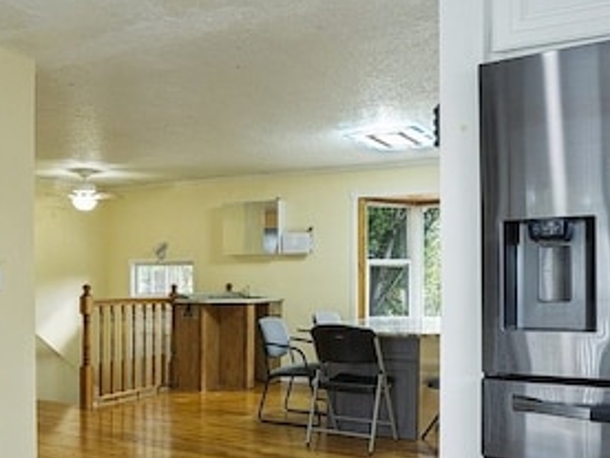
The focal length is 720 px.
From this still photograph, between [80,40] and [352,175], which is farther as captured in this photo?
[352,175]

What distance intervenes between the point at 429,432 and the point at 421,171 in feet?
9.52

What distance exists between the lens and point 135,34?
3.44 meters

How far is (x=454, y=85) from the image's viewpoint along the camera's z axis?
2302 millimetres

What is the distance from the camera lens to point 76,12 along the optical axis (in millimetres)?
3129

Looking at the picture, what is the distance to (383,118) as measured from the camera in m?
5.39

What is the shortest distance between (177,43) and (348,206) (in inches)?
163

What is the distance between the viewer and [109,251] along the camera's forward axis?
9042mm

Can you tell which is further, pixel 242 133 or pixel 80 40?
pixel 242 133

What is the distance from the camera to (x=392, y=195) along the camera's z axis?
24.6 ft

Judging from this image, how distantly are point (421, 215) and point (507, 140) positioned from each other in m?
5.63

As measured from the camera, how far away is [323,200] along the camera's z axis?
25.2 feet

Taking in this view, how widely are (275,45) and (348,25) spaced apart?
0.41m

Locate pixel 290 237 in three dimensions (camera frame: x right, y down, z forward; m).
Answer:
(-0.17, 0.11, 7.72)

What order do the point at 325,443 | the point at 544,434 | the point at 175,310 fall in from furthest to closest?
the point at 175,310, the point at 325,443, the point at 544,434

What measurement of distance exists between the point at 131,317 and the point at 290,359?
1.78 meters

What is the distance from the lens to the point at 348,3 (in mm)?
3212

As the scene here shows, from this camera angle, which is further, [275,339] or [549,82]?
[275,339]

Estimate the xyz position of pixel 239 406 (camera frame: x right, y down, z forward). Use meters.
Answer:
(-0.60, 1.61, 6.39)

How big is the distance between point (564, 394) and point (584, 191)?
21.4 inches

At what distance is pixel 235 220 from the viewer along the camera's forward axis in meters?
7.99

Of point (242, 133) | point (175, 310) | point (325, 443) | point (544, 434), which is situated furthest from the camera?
point (175, 310)

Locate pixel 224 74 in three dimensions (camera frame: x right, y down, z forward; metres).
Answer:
(-0.47, -0.86, 4.17)
